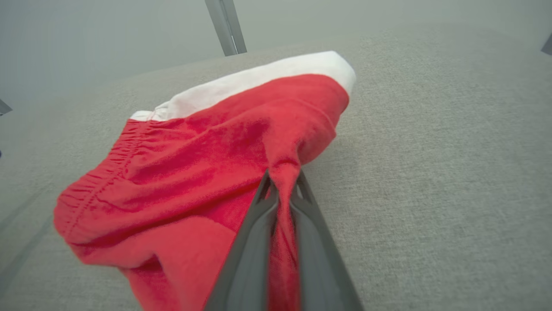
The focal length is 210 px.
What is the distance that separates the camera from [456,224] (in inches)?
4.84

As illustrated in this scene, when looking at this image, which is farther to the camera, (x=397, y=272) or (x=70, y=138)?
(x=70, y=138)

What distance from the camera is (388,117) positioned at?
18.6 centimetres

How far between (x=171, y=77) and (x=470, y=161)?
0.372 metres

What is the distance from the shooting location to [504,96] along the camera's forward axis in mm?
185

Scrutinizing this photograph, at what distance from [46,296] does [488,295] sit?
0.271m

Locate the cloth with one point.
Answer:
(194,164)

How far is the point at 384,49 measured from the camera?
27.8 centimetres

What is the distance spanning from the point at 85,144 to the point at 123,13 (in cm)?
55.9

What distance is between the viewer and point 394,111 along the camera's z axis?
0.624 feet

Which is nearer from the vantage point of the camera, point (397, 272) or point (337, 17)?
point (397, 272)

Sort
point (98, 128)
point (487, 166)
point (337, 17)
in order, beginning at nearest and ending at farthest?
point (487, 166)
point (98, 128)
point (337, 17)

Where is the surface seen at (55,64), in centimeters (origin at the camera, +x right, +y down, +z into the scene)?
(-75.9, -31.1, 69.1)

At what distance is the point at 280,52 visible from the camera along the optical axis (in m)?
0.323

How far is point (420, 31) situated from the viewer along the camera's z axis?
1.011 ft

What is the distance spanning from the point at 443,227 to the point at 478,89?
159 mm

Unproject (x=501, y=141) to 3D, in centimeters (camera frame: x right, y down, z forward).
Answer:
(17.0, -1.1, 15.4)

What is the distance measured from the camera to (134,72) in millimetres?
705
